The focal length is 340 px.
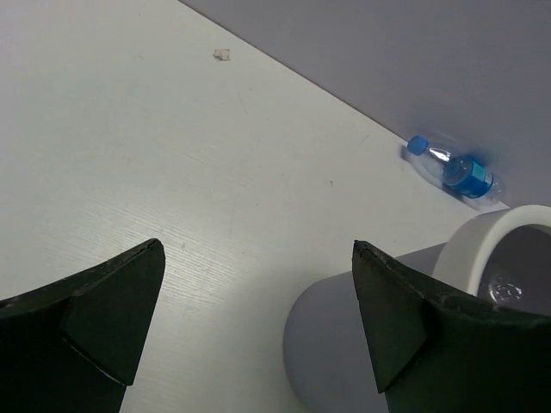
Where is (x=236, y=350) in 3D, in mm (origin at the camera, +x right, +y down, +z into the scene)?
(-40, 172, 412)

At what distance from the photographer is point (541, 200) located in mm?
710

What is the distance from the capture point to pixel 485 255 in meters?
0.225

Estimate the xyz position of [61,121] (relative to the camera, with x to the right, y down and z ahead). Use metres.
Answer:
(-0.246, -0.104, 0.397)

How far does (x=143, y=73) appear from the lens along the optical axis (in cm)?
45.8

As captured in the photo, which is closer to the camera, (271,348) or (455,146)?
(271,348)

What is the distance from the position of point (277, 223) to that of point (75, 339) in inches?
16.04

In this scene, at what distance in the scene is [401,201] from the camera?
1.987 feet

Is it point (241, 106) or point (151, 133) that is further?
point (241, 106)

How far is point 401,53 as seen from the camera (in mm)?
500

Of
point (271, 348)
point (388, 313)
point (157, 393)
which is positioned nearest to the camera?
point (388, 313)

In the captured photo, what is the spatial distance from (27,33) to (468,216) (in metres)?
0.785

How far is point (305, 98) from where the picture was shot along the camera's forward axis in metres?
0.573

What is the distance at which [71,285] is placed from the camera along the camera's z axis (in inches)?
3.60

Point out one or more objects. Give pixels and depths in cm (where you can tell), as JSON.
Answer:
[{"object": "bin", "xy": [508, 237]}, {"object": "small white scrap", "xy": [222, 56], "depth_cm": 52.3}]

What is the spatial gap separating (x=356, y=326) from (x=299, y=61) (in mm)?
434

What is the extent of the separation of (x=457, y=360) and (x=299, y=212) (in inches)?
17.38

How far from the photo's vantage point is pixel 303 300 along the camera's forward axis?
1.469 ft
